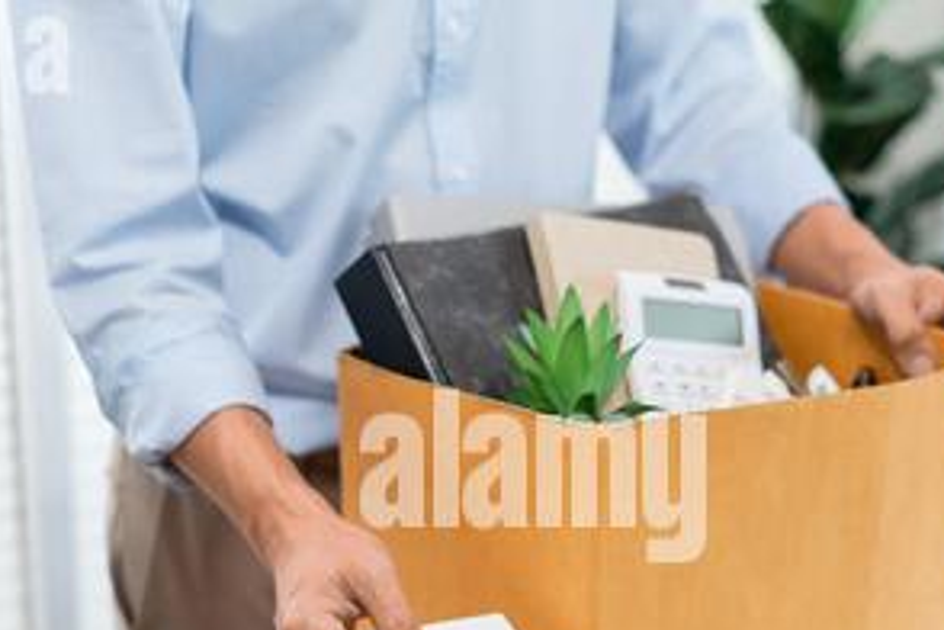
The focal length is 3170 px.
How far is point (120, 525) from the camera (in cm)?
253.4
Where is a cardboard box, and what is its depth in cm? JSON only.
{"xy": [727, 621], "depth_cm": 205.5}
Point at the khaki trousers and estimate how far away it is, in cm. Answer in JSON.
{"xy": [194, 599], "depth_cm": 246.8}
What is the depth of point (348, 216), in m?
2.325
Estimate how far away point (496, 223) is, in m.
2.221
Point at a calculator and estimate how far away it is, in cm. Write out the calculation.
Pixel: (688, 339)
Endpoints: (618, 278), (746, 380)
Span in pixels = √((746 - 618)² + (380 - 278)²) = 164 px
Physical span ≈ 11.3 cm
Distance from the camera = focal length × physical span / span in pixels = 3170 × 11.3 / 164 = 218.4 cm
